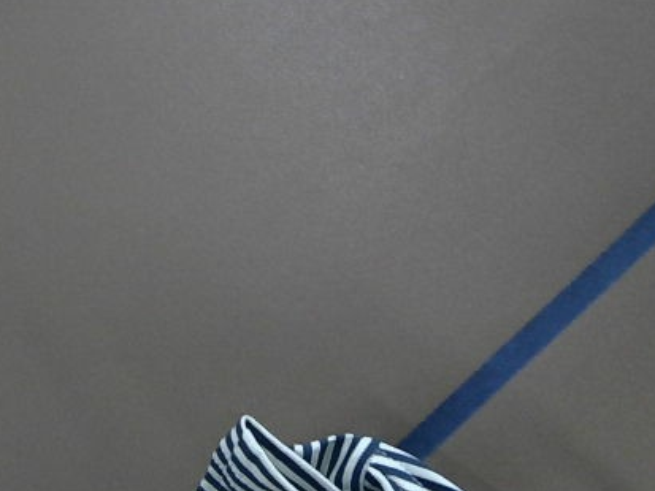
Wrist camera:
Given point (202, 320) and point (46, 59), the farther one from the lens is point (46, 59).
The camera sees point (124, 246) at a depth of 29.7 cm.
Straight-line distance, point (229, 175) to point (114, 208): 5.1 cm.
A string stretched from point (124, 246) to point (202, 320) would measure 4.8 cm.
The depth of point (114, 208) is 30.3 cm.
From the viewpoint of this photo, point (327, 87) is 29.6 cm away.
